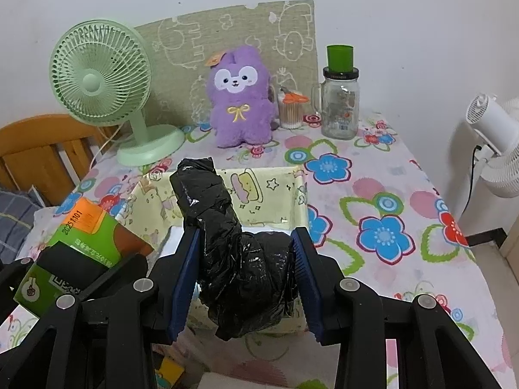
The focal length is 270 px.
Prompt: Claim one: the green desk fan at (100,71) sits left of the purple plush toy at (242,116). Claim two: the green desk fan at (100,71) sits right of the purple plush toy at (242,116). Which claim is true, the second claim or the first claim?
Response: the first claim

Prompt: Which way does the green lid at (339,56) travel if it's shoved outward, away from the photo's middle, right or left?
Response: right

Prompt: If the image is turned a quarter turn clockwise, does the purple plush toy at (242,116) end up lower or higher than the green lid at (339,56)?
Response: higher

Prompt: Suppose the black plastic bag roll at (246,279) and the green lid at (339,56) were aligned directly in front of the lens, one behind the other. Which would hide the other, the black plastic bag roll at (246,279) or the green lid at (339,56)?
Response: the black plastic bag roll

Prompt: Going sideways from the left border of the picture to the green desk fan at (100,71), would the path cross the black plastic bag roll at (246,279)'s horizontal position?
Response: no

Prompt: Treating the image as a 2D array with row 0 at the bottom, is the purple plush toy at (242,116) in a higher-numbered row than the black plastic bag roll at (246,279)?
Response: yes

